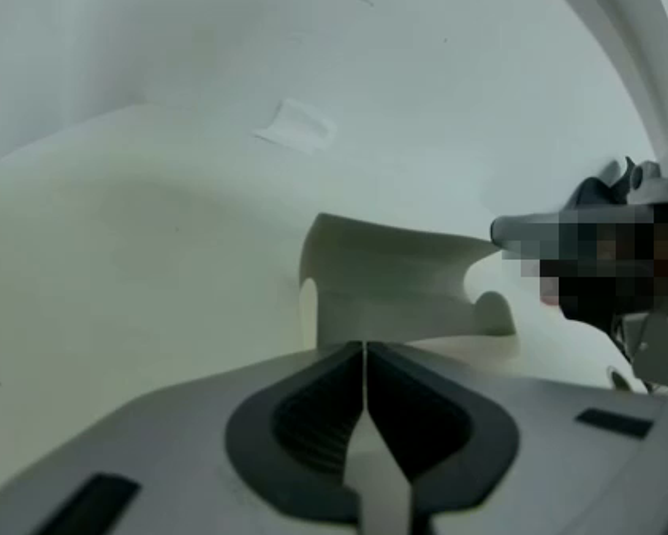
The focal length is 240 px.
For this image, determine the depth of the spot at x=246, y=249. 180 mm
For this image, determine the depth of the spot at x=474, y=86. 343 mm
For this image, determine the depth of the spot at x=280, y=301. 160 mm
